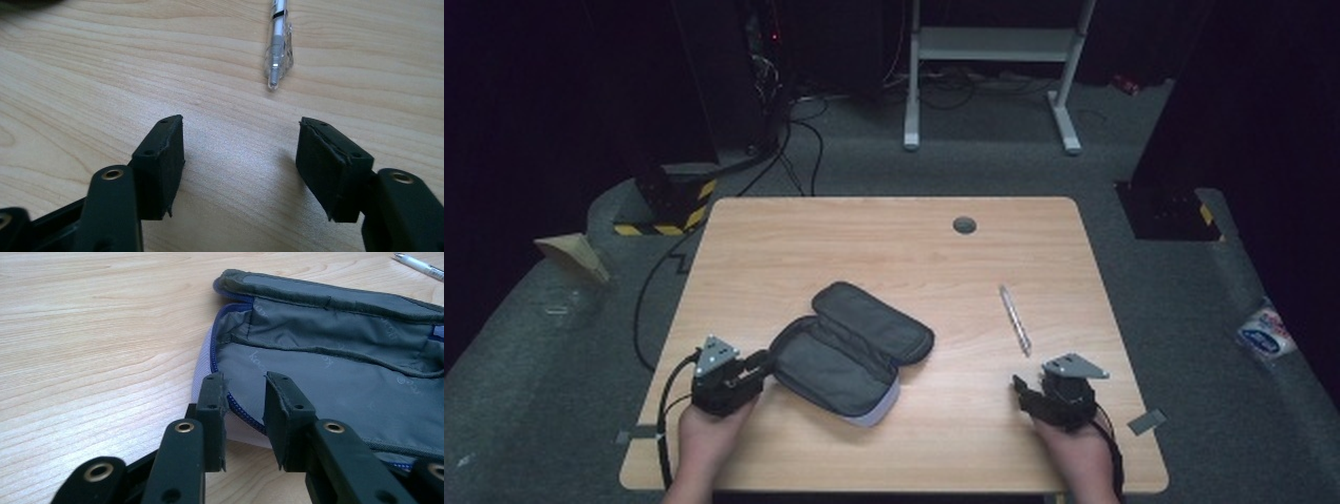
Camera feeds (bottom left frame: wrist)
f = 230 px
Taking depth into account, what's the distance between the spot at pixel (312, 292) and the spot at pixel (397, 361)? Don't use digits.
=> Four inches
Let me know the depth of the spot at pixel (48, 287). Don't use digits.
=> Nine inches
Looking at this photo, what's the depth of the spot at pixel (179, 313)? Don't use digits.
=> Nine inches
Quick one: depth of the spot at pixel (397, 361)? Don't use digits.
=> Eight inches
How much farther off is the spot at pixel (49, 289) than the spot at pixel (155, 409)? Don't use digits.
=> Three inches
